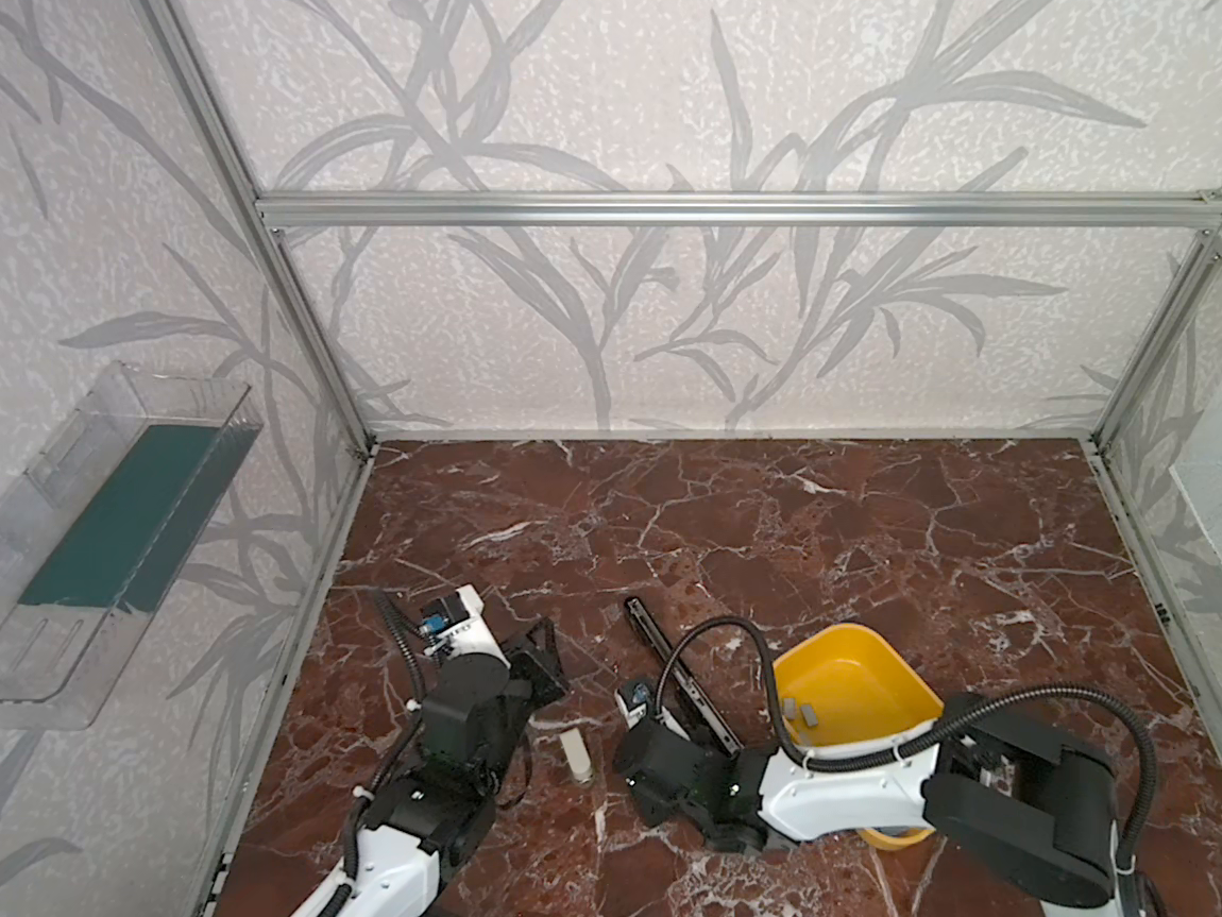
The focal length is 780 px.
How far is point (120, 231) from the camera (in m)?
0.769
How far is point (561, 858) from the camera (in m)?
0.839
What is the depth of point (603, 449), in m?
1.226
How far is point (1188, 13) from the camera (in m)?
0.825
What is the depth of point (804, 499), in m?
1.161
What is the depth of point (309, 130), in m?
0.902
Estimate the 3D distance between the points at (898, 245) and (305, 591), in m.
0.949
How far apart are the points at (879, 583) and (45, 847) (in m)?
0.923
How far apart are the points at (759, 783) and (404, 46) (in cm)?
83.1
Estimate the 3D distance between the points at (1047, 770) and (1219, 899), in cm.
49.5
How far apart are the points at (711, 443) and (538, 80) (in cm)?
56.2
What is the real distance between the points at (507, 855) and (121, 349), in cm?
64.7
